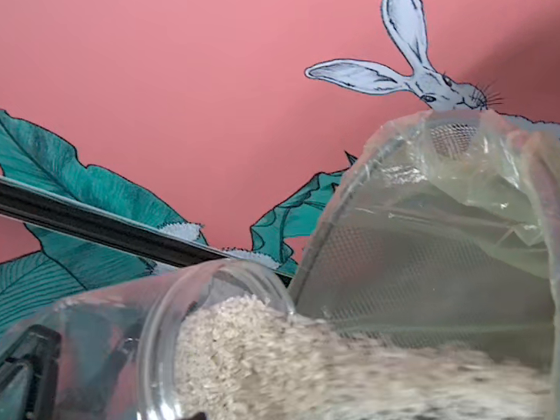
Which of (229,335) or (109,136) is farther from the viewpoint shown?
(109,136)

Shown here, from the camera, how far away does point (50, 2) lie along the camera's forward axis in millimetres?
589

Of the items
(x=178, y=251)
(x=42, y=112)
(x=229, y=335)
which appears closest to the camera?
(x=229, y=335)

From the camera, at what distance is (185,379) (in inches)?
9.90

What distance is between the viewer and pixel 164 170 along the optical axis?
788 millimetres

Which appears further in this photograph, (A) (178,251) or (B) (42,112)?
(A) (178,251)

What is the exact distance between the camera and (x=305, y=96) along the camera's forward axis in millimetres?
608

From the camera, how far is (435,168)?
0.316 metres

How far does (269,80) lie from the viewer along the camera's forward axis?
1.974ft

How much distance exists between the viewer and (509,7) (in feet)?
1.436

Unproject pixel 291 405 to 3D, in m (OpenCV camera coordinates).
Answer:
(0.008, 0.078, 0.242)

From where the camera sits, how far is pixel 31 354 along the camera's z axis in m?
0.277

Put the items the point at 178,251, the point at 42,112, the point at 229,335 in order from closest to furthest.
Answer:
1. the point at 229,335
2. the point at 42,112
3. the point at 178,251

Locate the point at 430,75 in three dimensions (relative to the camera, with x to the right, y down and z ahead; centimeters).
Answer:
(16.0, -13.5, 53.3)

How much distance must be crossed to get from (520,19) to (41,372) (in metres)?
0.430

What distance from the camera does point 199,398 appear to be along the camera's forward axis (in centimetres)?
24.9

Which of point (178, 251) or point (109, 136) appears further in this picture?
point (178, 251)

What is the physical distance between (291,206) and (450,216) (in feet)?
1.520

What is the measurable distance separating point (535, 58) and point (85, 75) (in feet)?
1.639

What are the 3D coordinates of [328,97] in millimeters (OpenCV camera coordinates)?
(57, -120, 599)

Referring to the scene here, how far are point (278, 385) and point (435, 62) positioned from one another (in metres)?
0.381

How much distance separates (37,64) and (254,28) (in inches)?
10.09
